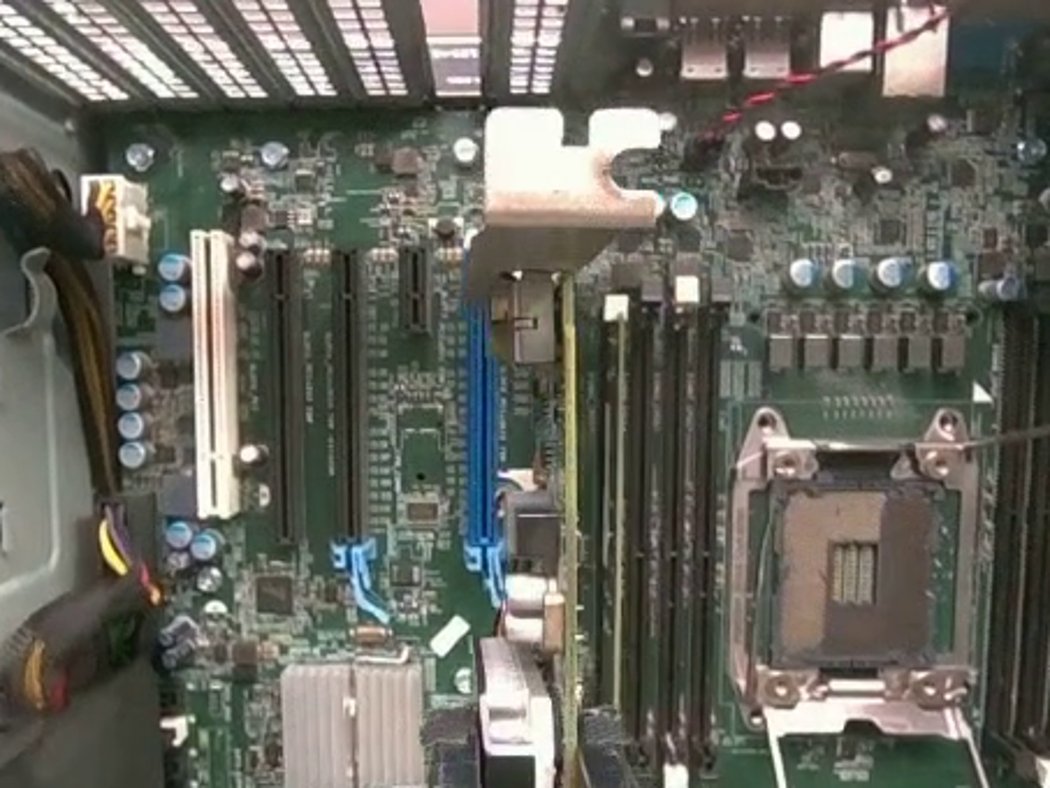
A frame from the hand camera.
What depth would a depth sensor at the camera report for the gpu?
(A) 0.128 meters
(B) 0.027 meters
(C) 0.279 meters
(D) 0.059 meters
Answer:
A
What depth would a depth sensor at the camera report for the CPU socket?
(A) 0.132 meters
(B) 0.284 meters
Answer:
B
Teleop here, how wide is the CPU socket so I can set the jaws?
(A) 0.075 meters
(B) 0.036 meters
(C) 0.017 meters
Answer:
A
